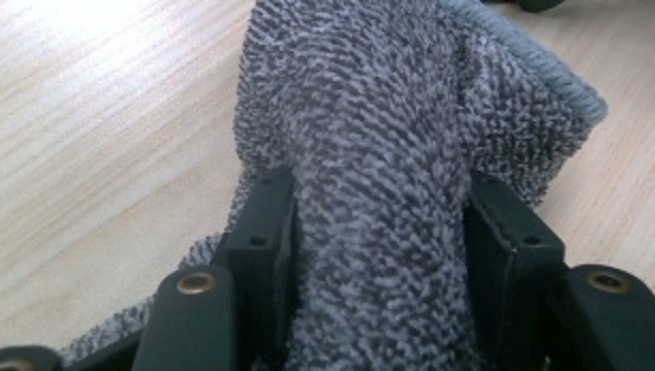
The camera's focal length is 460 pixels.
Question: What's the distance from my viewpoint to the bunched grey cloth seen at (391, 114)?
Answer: 8.3 cm

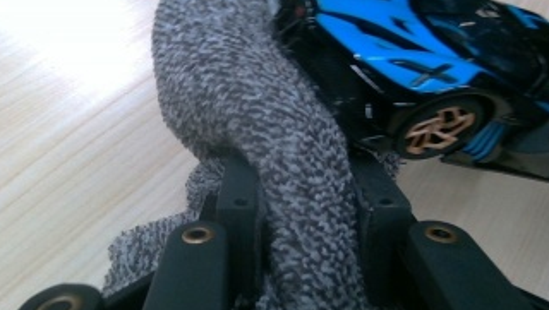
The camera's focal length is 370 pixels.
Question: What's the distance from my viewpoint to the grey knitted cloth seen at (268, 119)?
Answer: 7.7 cm

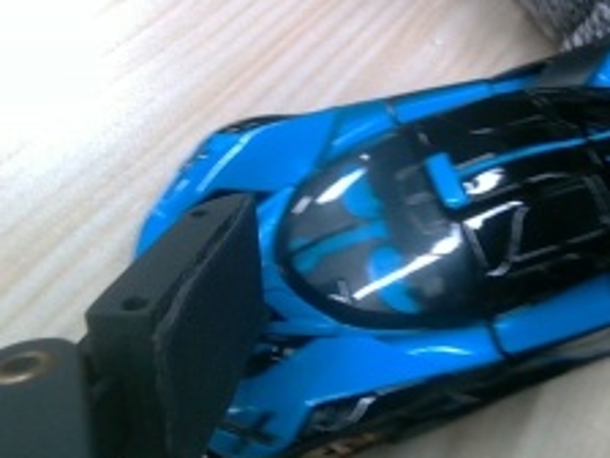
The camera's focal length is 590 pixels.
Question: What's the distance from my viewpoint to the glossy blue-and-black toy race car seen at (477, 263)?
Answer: 9.9 cm

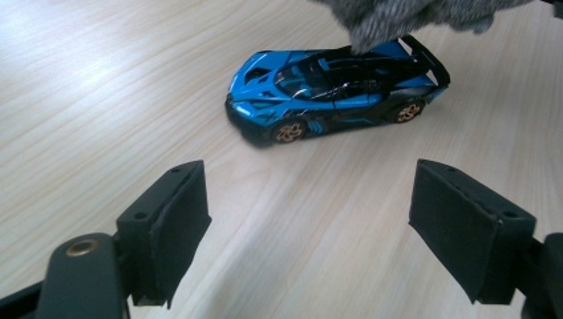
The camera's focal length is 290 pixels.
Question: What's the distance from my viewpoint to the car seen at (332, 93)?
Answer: 18.3 cm

